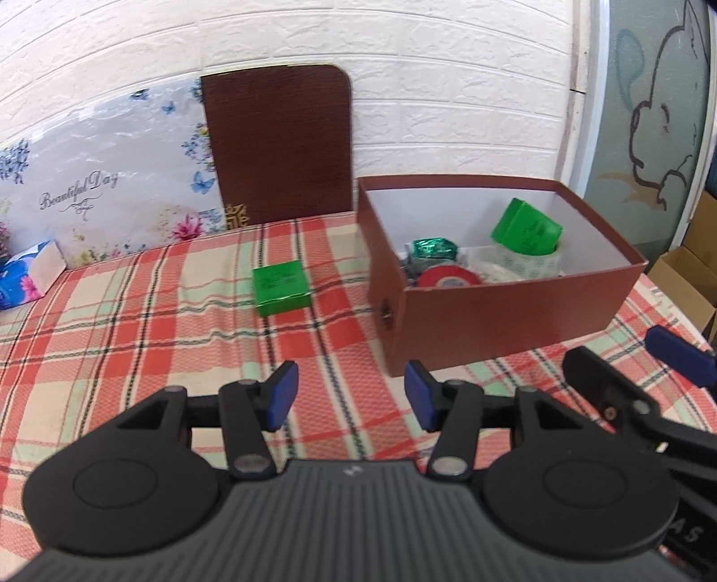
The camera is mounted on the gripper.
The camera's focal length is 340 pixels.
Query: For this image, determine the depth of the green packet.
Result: The green packet sits about 339 millimetres away.
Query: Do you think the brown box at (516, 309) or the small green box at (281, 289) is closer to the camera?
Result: Should be the brown box.
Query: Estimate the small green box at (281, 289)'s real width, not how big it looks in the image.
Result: Close to 59 millimetres.
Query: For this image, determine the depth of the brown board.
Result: Around 442 millimetres.
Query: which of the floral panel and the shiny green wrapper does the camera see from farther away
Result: The floral panel.
